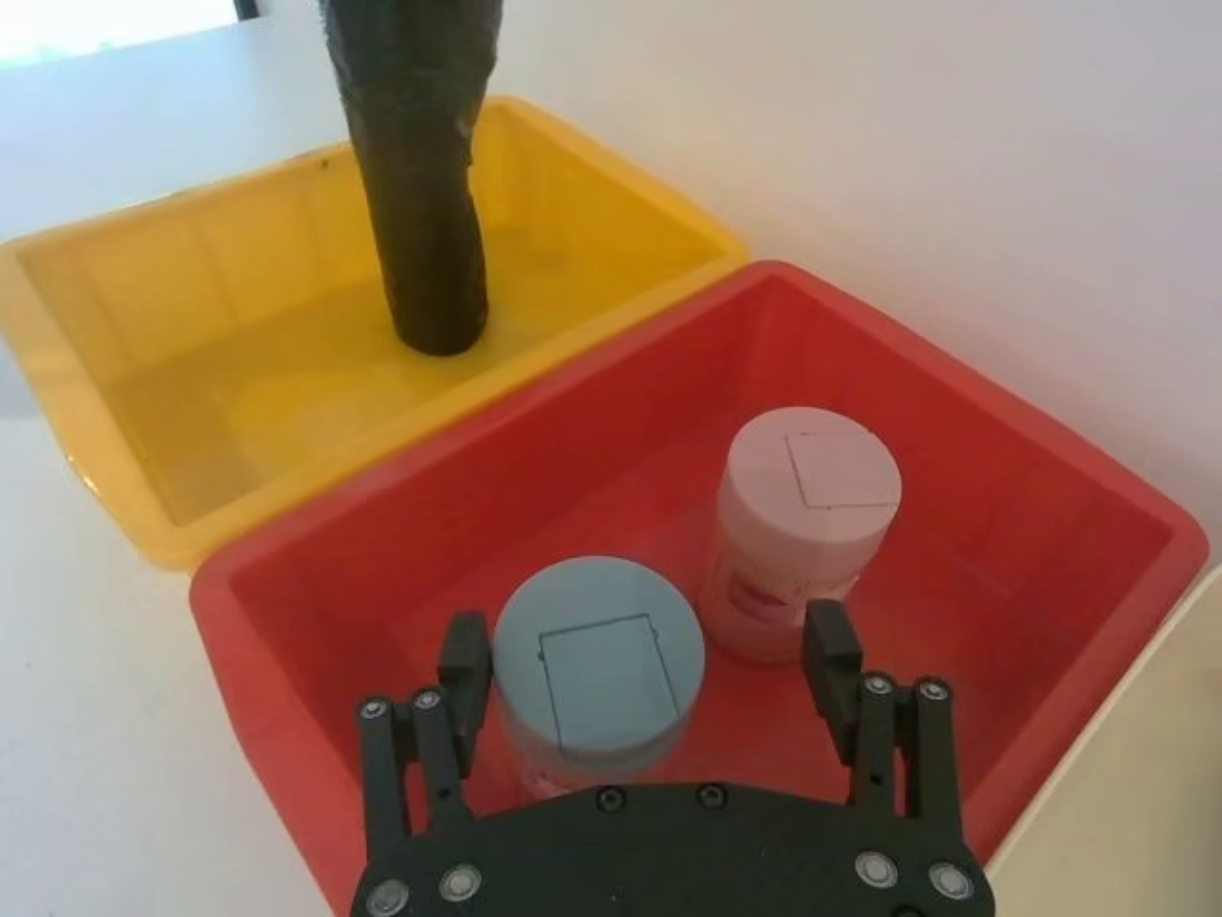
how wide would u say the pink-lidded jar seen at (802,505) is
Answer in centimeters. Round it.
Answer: 4 cm
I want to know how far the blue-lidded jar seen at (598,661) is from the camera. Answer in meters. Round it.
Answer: 0.17 m
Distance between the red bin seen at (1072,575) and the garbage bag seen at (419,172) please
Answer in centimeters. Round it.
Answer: 27 cm
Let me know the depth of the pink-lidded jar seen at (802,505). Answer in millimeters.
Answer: 199 mm
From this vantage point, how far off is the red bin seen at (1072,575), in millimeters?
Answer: 247 mm
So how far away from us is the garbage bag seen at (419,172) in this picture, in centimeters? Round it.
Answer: 27 cm
